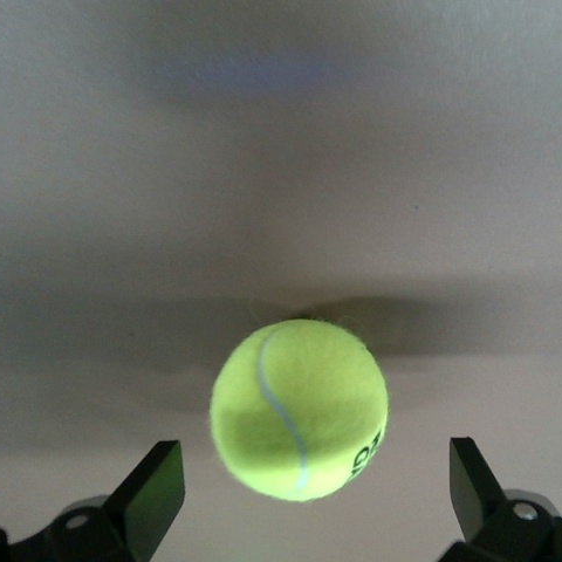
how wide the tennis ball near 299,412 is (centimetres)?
roughly 6.6 centimetres
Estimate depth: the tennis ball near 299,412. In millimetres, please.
roughly 151 millimetres
